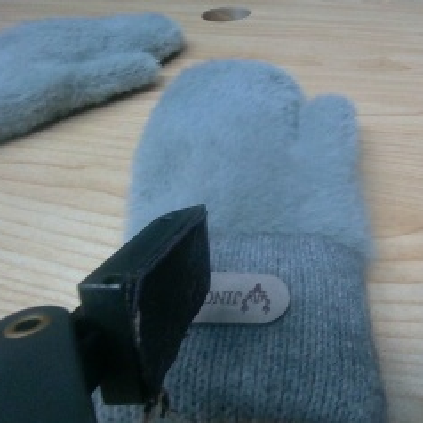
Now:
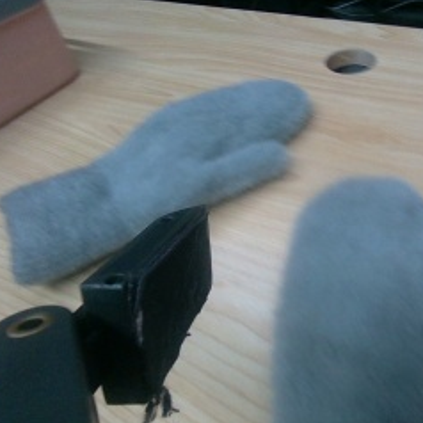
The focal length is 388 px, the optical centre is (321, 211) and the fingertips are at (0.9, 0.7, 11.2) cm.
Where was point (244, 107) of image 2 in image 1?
[109, 28]
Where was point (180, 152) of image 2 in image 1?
[33, 57]
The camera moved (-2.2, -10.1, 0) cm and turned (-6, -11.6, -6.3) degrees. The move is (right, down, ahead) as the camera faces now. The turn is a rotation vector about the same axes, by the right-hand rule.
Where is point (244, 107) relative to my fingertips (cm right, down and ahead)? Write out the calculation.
Same point in image 1: (109, 28)
Lens distortion: small
Corrected for the turn = (109, 28) rotated by (6, 11.6, 6.3) degrees = (215, -25)
Disparity in y = -25 - 107 = -132 px
Pixels from centre = -25 - 211 = -236 px
Depth = (focal length * move down - pixels from centre * move ahead) / disparity = (388 * (-10.1) - (-236) * 0) / (-132) = (-3918.8 - 0) / (-132) = -3918.8 / (-132) = 29.7 cm
Right of the camera = (x - centre x) * depth / focal length = (244 - 321) * 29.7 / 388 = -5.9 cm
Down from the camera = (y - centre y) * depth / focal length = (107 - 211) * 29.7 / 388 = -8.0 cm
Offset = (right, down, depth) - fingertips = (-5.9, -8.0, 29.7) - (0.9, 0.7, 11.2) = (-6.8, -8.7, 18.5) cm
Is that point where the fingertips would close? no
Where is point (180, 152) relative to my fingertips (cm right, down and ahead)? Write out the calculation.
Same point in image 1: (33, 57)
Lens distortion: small
Corrected for the turn = (33, 57) rotated by (6, 11.6, 6.3) degrees = (148, 4)
Disparity in y = 4 - 152 = -148 px
Pixels from centre = 4 - 211 = -207 px
Depth = (focal length * move down - pixels from centre * move ahead) / disparity = (388 * (-10.1) - (-207) * 0) / (-148) = (-3918.8 - 0) / (-148) = -3918.8 / (-148) = 26.5 cm
Right of the camera = (x - centre x) * depth / focal length = (180 - 321) * 26.5 / 388 = -9.6 cm
Down from the camera = (y - centre y) * depth / focal length = (152 - 211) * 26.5 / 388 = -4.0 cm
Offset = (right, down, depth) - fingertips = (-9.6, -4.0, 26.5) - (0.9, 0.7, 11.2) = (-10.5, -4.7, 15.3) cm
Is that point where the fingertips would close? no
